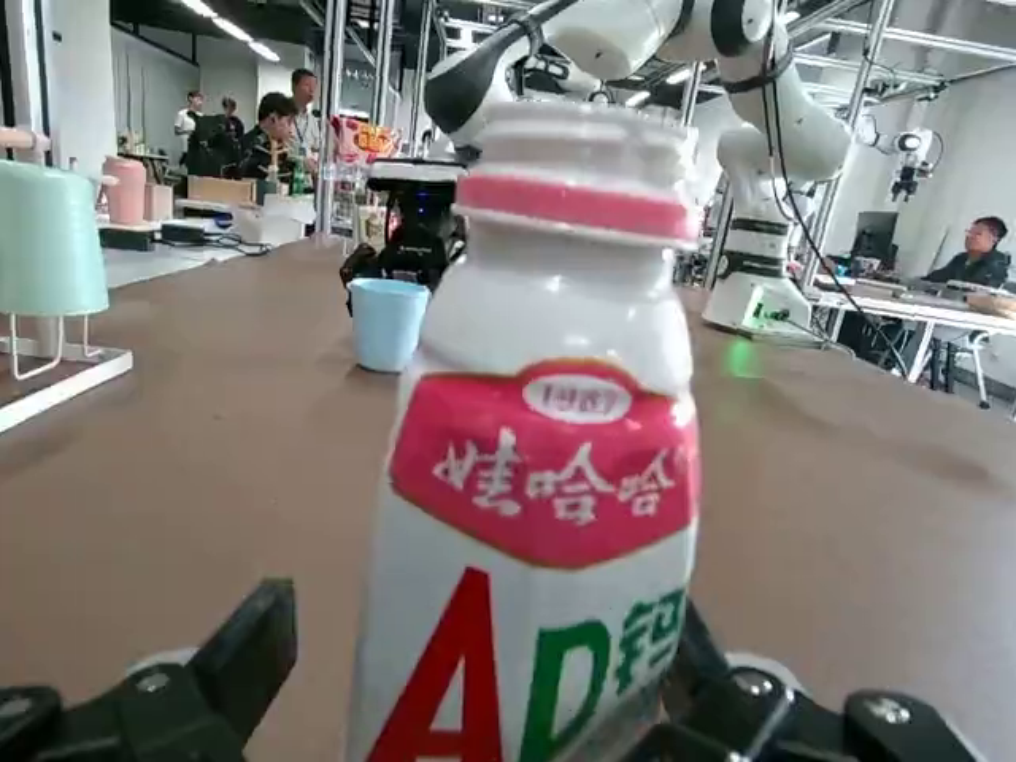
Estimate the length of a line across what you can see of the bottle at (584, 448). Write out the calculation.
Real span ≈ 4.9 cm
Edges: (398, 421), (698, 466)
Span in pixels = √((698 − 398)² + (466 − 421)²) = 303 px
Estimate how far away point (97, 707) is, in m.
0.10
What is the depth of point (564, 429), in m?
0.09
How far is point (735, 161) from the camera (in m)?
1.15
